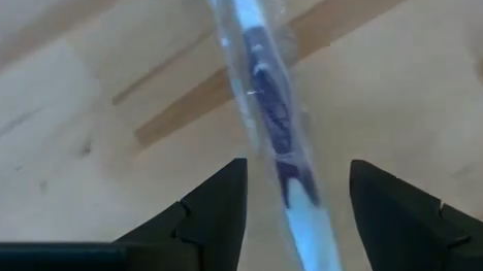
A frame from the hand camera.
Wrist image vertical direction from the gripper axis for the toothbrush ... down
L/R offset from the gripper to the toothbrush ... 0.4 cm right
